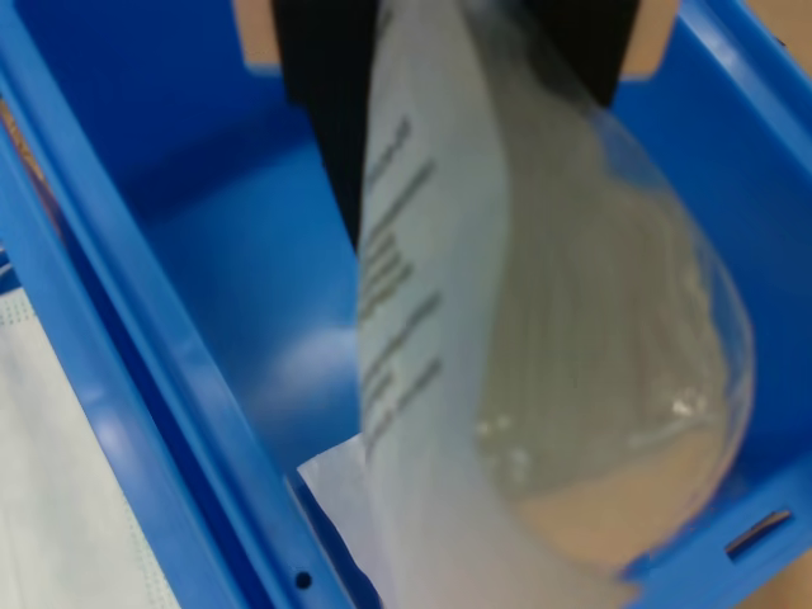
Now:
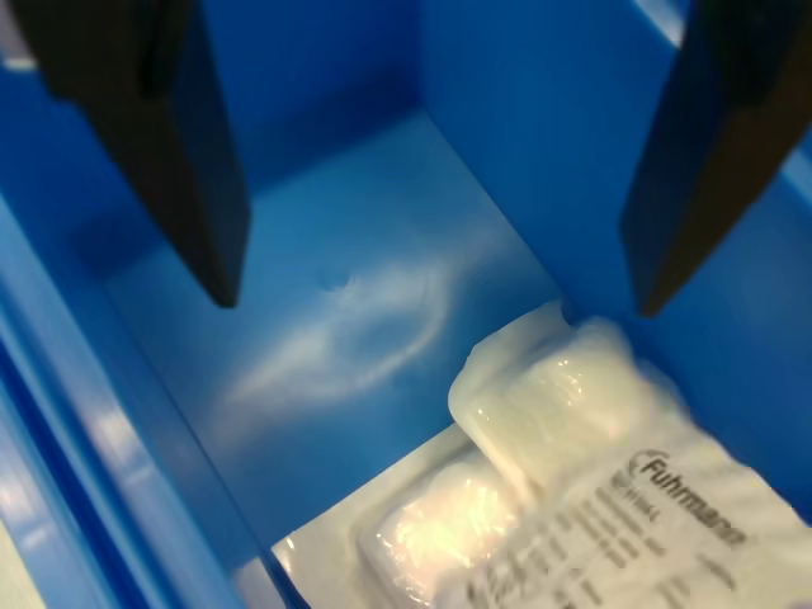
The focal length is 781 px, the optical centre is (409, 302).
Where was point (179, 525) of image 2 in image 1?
[222, 396]
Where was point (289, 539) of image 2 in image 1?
[314, 461]
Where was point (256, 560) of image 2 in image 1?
[285, 477]
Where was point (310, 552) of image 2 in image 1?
[331, 473]
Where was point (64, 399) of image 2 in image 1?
[127, 289]
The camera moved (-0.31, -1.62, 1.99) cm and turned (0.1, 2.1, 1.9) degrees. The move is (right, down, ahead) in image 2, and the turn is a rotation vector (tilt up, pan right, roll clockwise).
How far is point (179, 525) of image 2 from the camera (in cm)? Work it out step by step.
Match in image 1: (222, 396)
Lens distortion: small
Corrected for the turn = (222, 396) rotated by (-0.1, -2.1, -1.9) degrees = (195, 405)
Disparity in y = 405 - 525 = -120 px
Pixels from centre = 405 - 302 = 103 px
Depth = (focal length * move down - pixels from centre * move ahead) / disparity = (781 * (-1.62) - 103 * 1.99) / (-120) = (-1265.22 - 204.97) / (-120) = -1470.19 / (-120) = 12.3 cm
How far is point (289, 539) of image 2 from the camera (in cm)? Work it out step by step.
Match in image 1: (314, 461)
Lens distortion: small
Corrected for the turn = (314, 461) rotated by (-0.1, -2.1, -1.9) degrees = (290, 467)
Disparity in y = 467 - 539 = -72 px
Pixels from centre = 467 - 302 = 165 px
Depth = (focal length * move down - pixels from centre * move ahead) / disparity = (781 * (-1.62) - 165 * 1.99) / (-72) = (-1265.22 - 328.35) / (-72) = -1593.57 / (-72) = 22.1 cm
